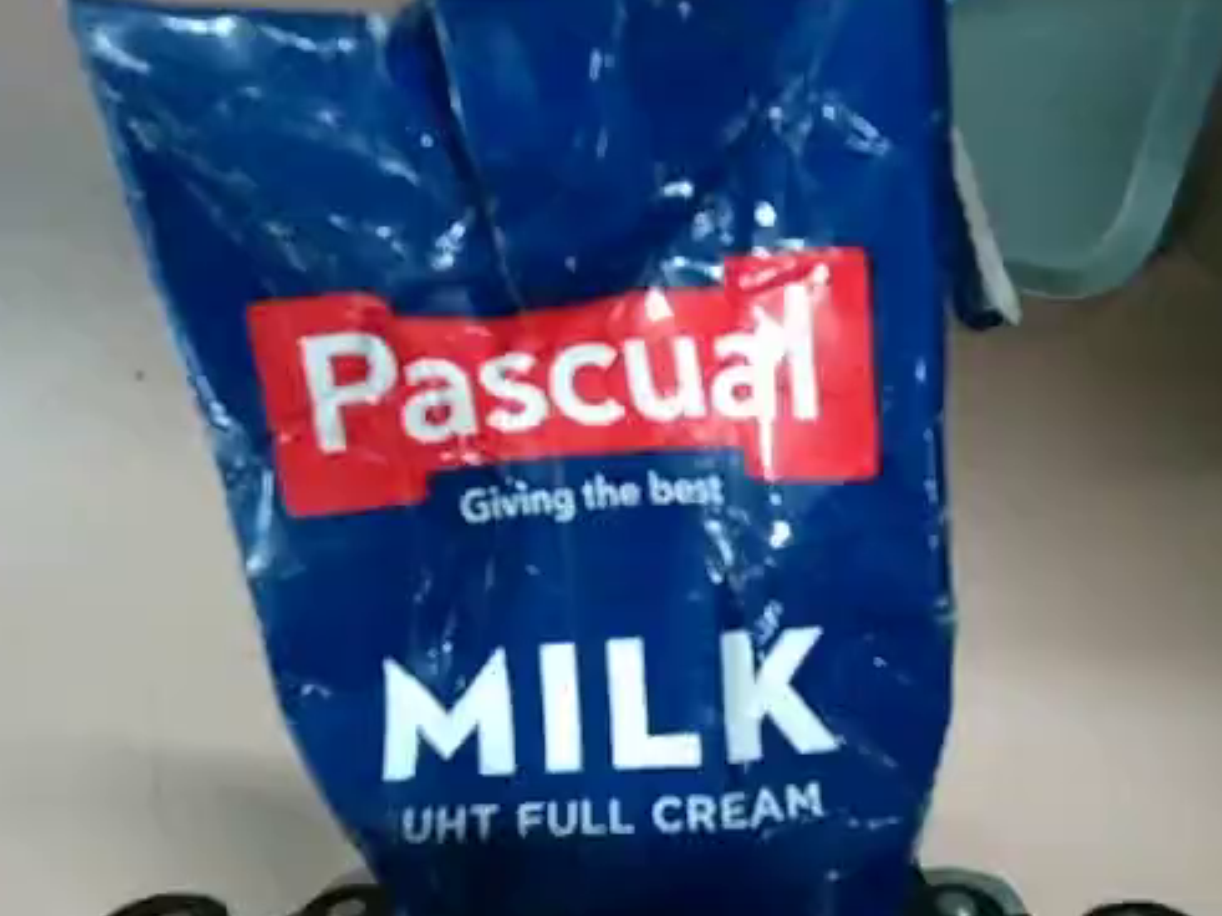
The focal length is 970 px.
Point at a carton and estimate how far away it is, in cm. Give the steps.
Pixel: (608, 459)
Opposite edges: (245, 555), (945, 459)
Span in the image = sqrt((945 - 245)^2 + (555 - 459)^2) = 707 px
Actual span ≈ 5.6 cm
Distance = focal length * actual span / span in the image = 970 * 5.6 / 707 = 7.7 cm
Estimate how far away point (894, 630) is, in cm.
7.8
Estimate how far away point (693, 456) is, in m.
0.074
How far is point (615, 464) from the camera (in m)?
0.074
